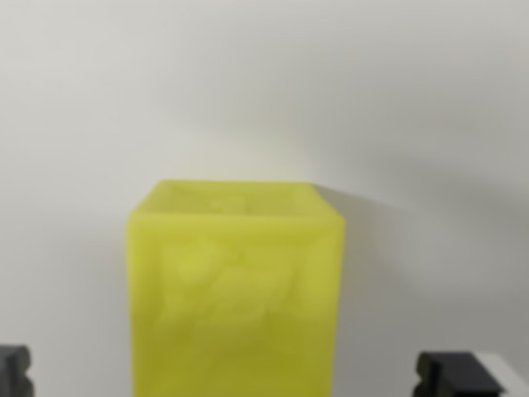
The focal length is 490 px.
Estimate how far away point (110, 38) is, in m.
0.156
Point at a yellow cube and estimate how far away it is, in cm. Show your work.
Position in the image: (234, 261)
Edge pixels: (129, 293), (338, 295)
Size in pixels = sqrt((338 - 129)**2 + (295 - 293)**2) = 209 px
Physical size ~ 5.2 cm
Depth = focal length * physical size / size in pixels = 490 * 5.2 / 209 = 12.2 cm
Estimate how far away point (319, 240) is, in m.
0.118
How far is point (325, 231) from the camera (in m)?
0.118
